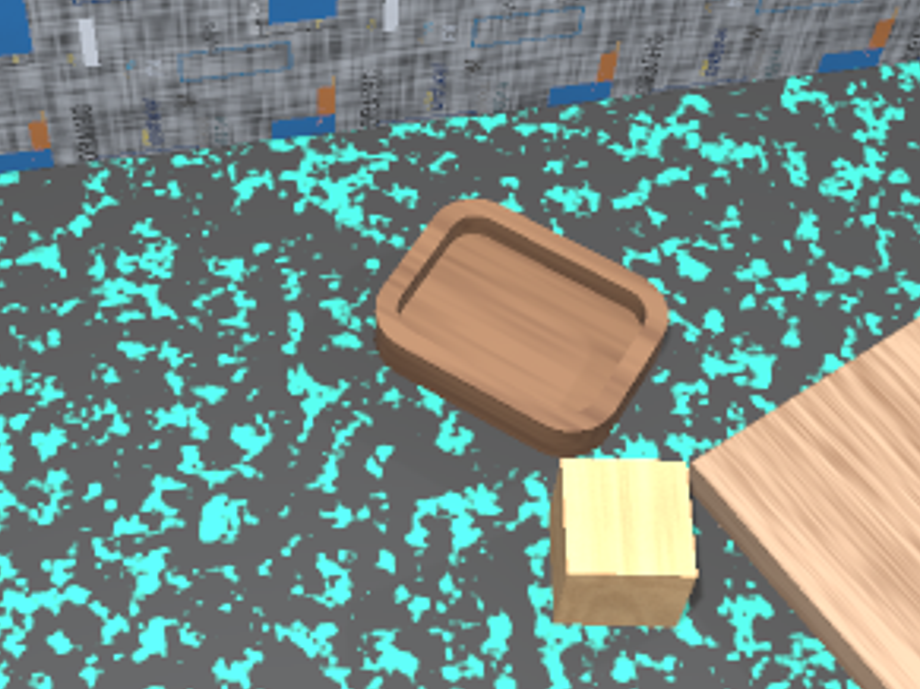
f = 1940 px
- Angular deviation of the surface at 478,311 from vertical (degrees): 90°
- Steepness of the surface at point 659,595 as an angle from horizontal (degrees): 90°
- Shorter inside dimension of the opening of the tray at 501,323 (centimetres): 4.4 cm
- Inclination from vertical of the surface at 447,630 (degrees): 90°
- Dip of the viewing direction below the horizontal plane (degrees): 59°
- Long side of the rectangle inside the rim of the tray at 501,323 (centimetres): 6.0 cm
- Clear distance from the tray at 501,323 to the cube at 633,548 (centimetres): 1.6 cm
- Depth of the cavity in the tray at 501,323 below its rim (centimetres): 0.9 cm
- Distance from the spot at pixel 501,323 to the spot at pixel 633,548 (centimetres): 8.7 cm
